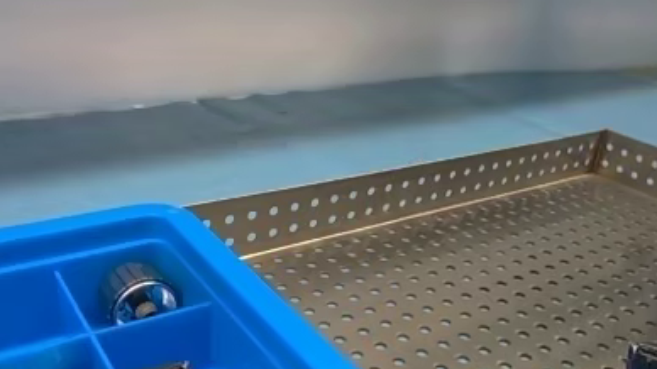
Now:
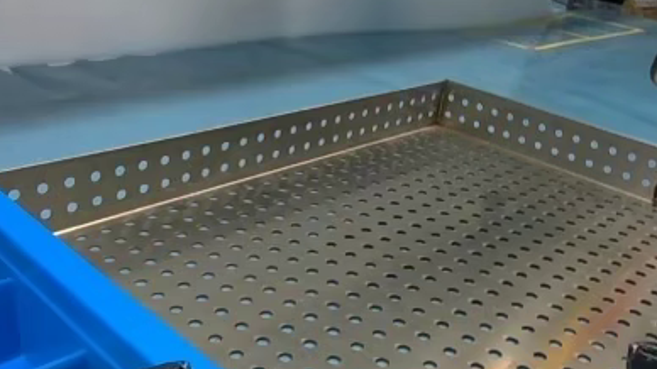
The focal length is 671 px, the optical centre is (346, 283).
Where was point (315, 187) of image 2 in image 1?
[470, 230]
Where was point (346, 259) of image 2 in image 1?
[497, 306]
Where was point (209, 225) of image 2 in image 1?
[370, 262]
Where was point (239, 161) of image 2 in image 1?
[400, 202]
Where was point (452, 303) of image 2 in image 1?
[601, 359]
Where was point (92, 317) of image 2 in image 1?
[282, 346]
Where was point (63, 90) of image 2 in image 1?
[242, 124]
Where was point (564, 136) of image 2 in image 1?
out of view
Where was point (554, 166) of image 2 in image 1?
out of view
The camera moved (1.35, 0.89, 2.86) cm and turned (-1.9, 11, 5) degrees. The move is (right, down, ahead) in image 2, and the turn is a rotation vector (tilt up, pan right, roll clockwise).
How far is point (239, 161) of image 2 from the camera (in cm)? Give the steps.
In image 1: (400, 202)
Lens distortion: small
Without the rotation = (400, 202) rotated by (1.9, -11, -5) degrees = (263, 180)
Parallax in x = 263 - 239 = 24 px
Pixels from centre = 263 - 346 = -83 px
Depth = (focal length × move right - pixels from centre × move ahead) / parallax = (671 × 1.35 - (-83) × 2.86) / 24 = (905.85 - (-237.38)) / 24 = 1143.23 / 24 = 47.6 cm
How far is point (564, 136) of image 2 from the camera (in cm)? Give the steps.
In image 1: out of view, so can't triangulate
Depth by eye ≈ 55.6 cm
